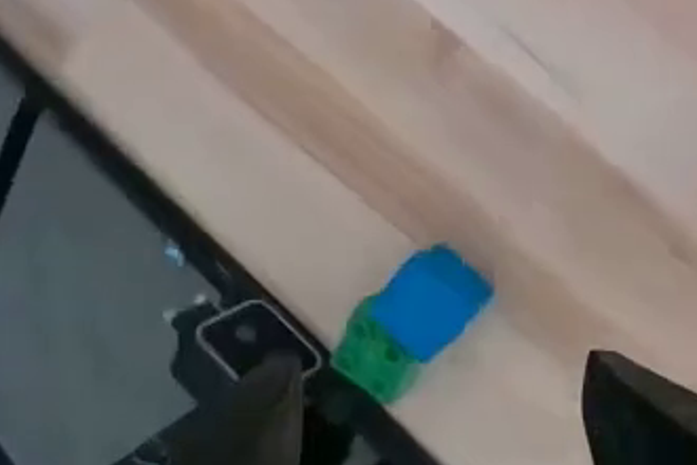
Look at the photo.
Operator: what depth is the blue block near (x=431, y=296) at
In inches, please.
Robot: 9.9 inches
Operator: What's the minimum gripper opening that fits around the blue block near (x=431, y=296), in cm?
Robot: 3.9 centimeters
